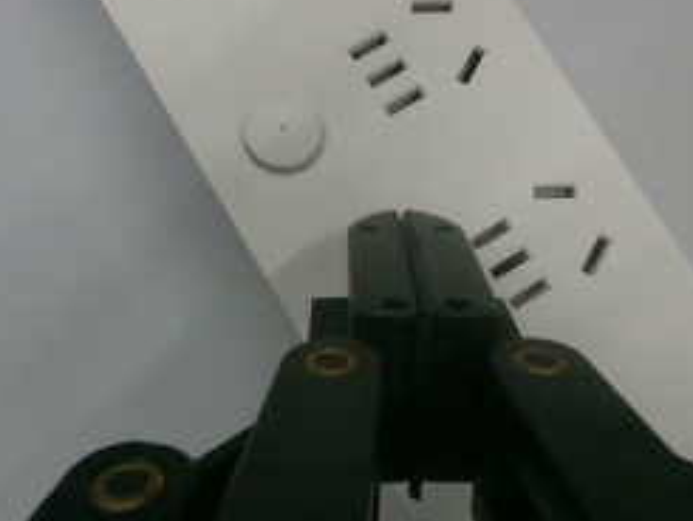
Query: In a mirror-image copy of the picture, is the power strip farther left than the round button at (284, 134)?
Result: Yes.
Query: If the round button at (284, 134) rolls and bumps the power strip, does the power strip get pushed right or left as the camera sees it?
Result: Right.
